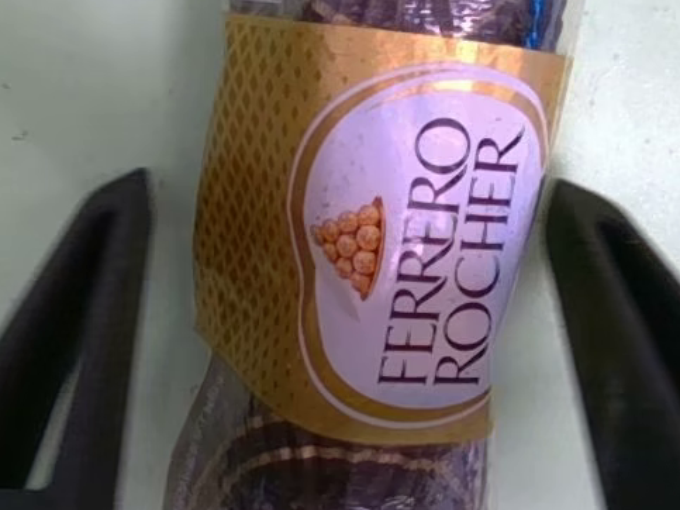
### Estimate how far from the lens the point at (x=224, y=320) is.
about 10.9 cm

### what is distance of the point at (x=410, y=266) to the camera
about 9.0 cm

### camera to the point at (x=317, y=419) distance pls
about 9.6 cm

### Work out how far the point at (x=439, y=430) is from the camera's viewpoint.
about 9.7 cm

### depth from camera for the point at (x=476, y=154)
about 8.9 cm

### What's the depth of the point at (x=265, y=323) in this frame?
about 10.1 cm

### I'd like the distance from the camera to the point at (x=417, y=397).
about 9.5 cm

